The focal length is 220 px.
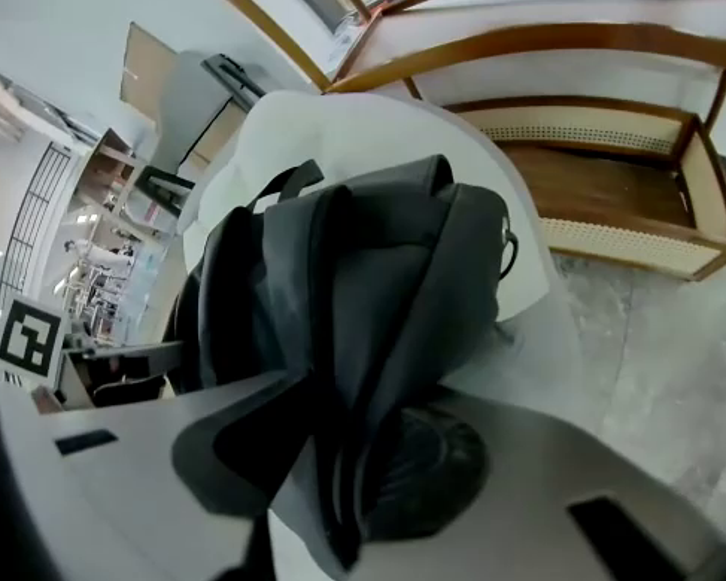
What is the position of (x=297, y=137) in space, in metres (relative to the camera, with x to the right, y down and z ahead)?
(-0.077, -0.188, 0.229)

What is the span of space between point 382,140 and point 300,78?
55.3 cm

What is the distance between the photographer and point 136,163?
0.84 meters

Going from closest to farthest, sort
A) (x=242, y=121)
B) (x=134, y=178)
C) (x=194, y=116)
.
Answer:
(x=194, y=116), (x=242, y=121), (x=134, y=178)

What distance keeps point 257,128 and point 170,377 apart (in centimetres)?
35.7

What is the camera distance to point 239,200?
39.2 cm

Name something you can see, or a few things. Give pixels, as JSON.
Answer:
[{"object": "wooden rack", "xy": [564, 105]}]

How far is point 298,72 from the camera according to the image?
42.2 centimetres

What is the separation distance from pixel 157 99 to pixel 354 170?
3.044 ft

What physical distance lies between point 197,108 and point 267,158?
637 mm

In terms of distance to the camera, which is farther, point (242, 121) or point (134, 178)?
point (134, 178)

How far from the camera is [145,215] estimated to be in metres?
1.25

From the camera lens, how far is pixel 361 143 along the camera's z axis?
0.613 ft

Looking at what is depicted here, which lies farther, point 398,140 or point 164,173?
point 164,173

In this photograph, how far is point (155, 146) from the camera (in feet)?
1.60

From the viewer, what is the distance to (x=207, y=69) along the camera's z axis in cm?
28.5

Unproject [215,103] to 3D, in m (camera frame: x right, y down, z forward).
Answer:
(-0.493, -0.637, 0.507)

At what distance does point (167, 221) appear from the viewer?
1435 mm
